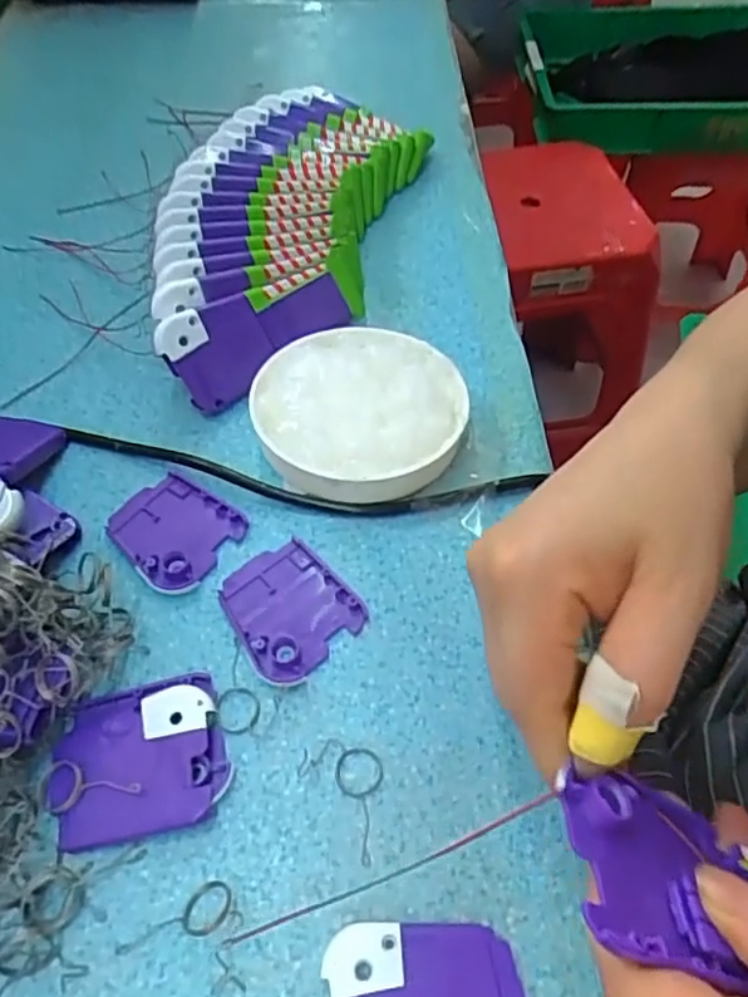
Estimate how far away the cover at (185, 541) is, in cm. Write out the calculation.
Edges: (149, 586), (230, 505)
Actual size ~ 5.5 cm
Apparent size = sqrt((230 - 149)**2 + (586 - 505)**2) = 115 px
Focal length ~ 720 px
Depth = focal length * actual size / apparent size = 720 * 5.5 / 115 = 34.4 cm
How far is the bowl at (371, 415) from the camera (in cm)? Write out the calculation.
Edges: (249, 415), (469, 415)
Actual size ~ 11.4 cm
Apparent size = 469 - 249 = 220 px
Depth = focal length * actual size / apparent size = 720 * 11.4 / 220 = 37.3 cm
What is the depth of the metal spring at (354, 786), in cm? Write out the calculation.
Edges: (299, 764), (371, 864)
Actual size ~ 4.7 cm
Apparent size = sqrt((371 - 299)**2 + (864 - 764)**2) = 123 px
Depth = focal length * actual size / apparent size = 720 * 4.7 / 123 = 27.5 cm
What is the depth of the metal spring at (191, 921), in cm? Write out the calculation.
Edges: (117, 954), (233, 895)
Actual size ~ 4.5 cm
Apparent size = sqrt((233 - 117)**2 + (954 - 895)**2) = 130 px
Depth = focal length * actual size / apparent size = 720 * 4.5 / 130 = 24.9 cm
